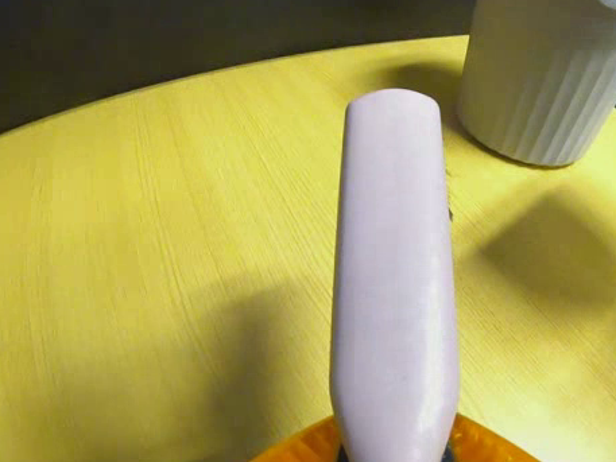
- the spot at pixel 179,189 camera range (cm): 45.9
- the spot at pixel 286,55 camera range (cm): 66.8
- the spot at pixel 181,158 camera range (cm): 49.5
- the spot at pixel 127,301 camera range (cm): 36.2
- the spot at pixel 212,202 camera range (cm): 44.5
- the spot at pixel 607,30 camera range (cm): 30.1
